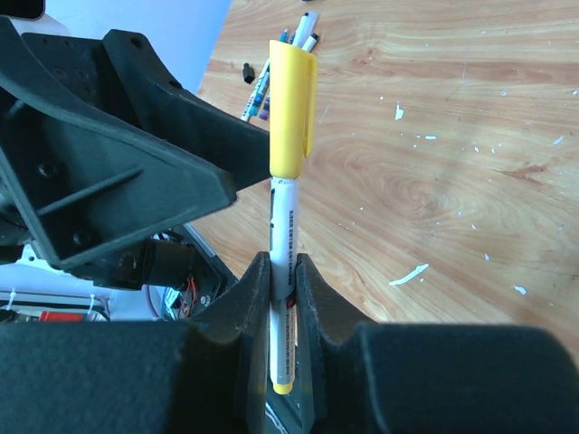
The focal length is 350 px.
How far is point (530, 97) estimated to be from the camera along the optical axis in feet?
0.725

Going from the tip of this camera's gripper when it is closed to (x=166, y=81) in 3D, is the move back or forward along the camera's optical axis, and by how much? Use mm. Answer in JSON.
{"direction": "forward", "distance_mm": 26}

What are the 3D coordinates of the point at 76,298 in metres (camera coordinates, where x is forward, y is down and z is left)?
(0.726, 0.175, 0.438)

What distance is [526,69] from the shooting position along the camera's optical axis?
0.745ft

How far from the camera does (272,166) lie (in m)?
0.119

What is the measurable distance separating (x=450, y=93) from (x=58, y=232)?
0.267 metres

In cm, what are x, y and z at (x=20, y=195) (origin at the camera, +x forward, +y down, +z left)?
(13.3, -0.7, 10.2)

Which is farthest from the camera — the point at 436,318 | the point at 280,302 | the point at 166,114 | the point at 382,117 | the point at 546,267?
the point at 382,117

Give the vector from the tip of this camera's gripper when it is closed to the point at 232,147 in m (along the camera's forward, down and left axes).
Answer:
(0.010, -0.050, 0.018)

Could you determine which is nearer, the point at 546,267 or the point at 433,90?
the point at 546,267

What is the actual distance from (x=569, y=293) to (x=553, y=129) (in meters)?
0.096

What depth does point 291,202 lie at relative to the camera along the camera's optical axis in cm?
12.2

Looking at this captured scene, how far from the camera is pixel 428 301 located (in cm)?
24.0

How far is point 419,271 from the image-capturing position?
0.821 feet

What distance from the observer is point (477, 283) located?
0.219 meters

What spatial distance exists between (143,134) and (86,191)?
37mm

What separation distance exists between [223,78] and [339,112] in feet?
1.026

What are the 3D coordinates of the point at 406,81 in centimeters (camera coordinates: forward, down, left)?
(29.8, -11.3, -10.2)

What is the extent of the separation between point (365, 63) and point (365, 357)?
13.83 inches

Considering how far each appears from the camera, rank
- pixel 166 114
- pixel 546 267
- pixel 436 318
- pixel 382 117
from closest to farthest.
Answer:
pixel 166 114
pixel 546 267
pixel 436 318
pixel 382 117

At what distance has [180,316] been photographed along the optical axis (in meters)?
0.489

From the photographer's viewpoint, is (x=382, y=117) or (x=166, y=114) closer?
(x=166, y=114)

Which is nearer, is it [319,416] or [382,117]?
[319,416]

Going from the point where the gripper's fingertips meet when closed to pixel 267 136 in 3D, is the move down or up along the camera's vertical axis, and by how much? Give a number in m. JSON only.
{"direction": "up", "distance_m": 0.053}

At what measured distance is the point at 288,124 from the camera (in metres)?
0.111

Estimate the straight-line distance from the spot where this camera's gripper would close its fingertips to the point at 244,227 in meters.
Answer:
0.288

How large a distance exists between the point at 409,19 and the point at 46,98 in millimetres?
302
